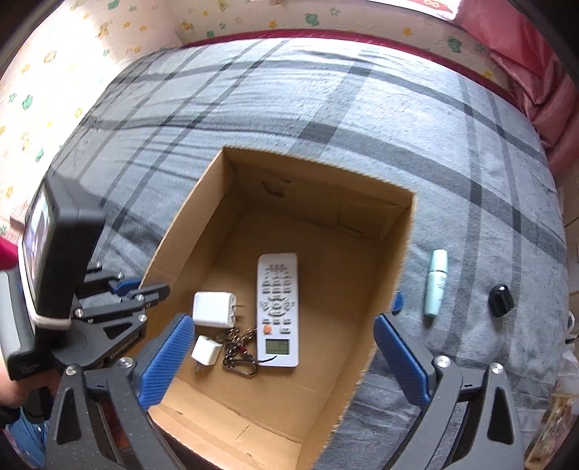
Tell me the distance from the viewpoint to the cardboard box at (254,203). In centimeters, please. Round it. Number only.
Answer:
31
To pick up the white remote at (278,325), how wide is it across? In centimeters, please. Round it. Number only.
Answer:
5
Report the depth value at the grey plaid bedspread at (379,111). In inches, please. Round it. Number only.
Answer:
14
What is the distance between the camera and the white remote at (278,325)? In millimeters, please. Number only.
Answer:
240
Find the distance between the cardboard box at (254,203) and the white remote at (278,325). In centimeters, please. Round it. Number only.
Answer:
17
